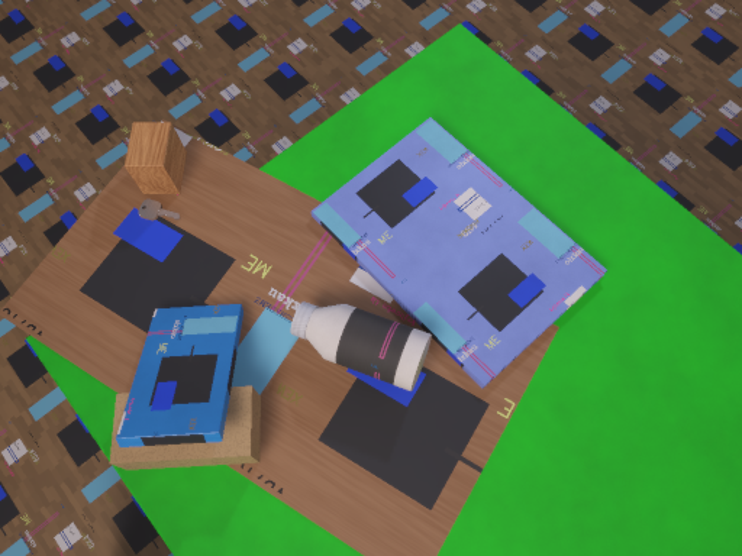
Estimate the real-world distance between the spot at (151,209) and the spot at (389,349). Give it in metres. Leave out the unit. 0.281
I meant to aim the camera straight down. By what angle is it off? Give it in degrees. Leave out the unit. 23
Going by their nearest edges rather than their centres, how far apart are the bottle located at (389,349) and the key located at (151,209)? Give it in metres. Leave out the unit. 0.162
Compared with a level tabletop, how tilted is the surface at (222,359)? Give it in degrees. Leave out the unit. 25
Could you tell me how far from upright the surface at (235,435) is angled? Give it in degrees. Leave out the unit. 90
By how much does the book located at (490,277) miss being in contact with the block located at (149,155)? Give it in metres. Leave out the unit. 0.133
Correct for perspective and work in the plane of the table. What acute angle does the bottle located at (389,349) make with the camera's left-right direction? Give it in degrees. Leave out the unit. 22
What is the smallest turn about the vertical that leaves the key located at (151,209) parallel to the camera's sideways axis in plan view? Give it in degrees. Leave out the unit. 18
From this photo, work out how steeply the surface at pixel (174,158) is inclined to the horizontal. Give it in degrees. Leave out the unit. 90
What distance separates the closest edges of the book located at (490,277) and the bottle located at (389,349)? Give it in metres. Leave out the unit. 0.009
